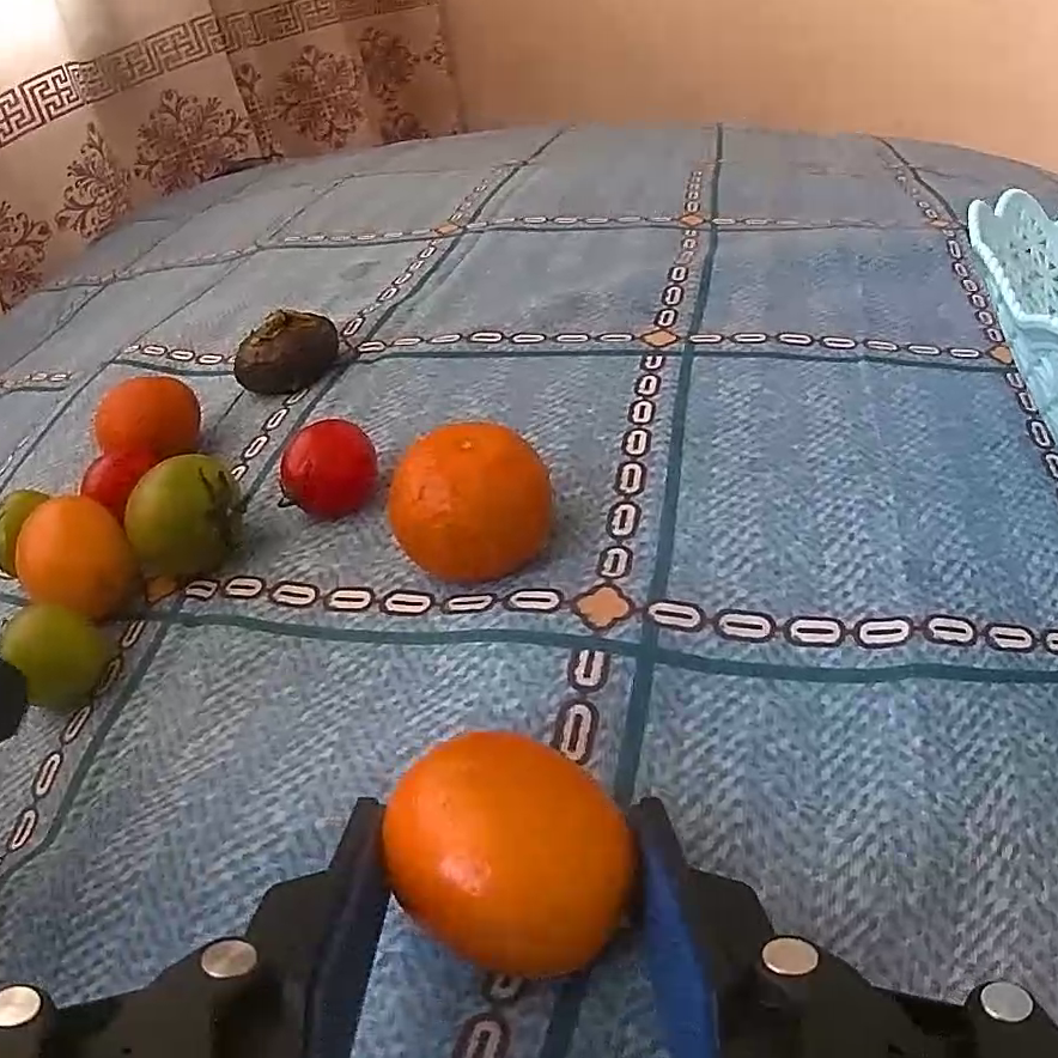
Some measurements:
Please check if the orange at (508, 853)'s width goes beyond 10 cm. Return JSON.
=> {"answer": false}
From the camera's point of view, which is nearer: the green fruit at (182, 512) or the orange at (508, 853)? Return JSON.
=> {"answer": "orange"}
